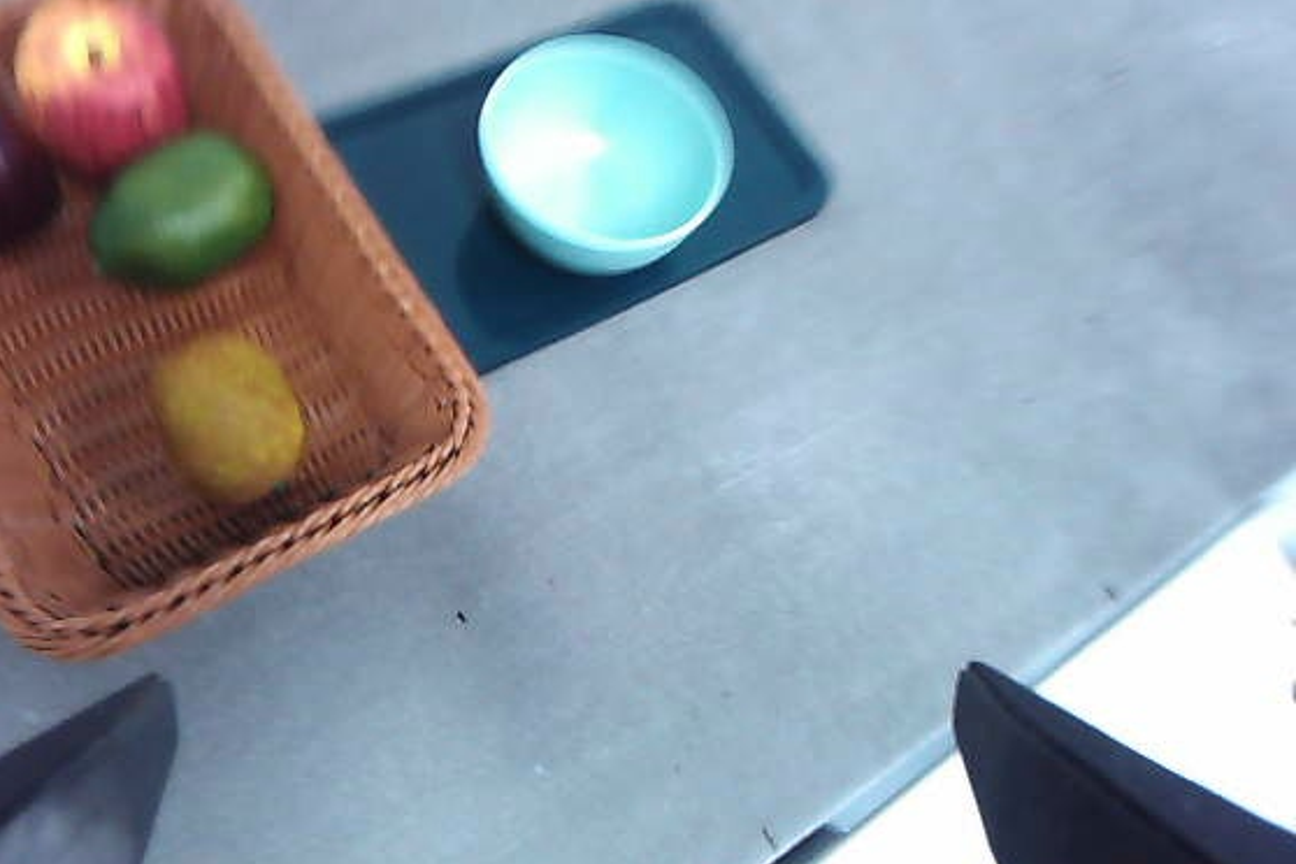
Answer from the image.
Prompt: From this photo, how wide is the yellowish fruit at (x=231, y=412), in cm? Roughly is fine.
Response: 5 centimeters.

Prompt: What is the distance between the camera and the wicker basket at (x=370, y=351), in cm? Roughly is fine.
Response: 46 centimeters.

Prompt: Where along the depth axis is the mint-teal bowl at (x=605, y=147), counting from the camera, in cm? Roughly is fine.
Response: 56 centimeters.

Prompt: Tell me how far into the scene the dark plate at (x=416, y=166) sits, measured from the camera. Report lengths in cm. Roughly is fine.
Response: 55 centimeters.

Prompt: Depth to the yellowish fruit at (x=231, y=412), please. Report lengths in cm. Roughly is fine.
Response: 41 centimeters.

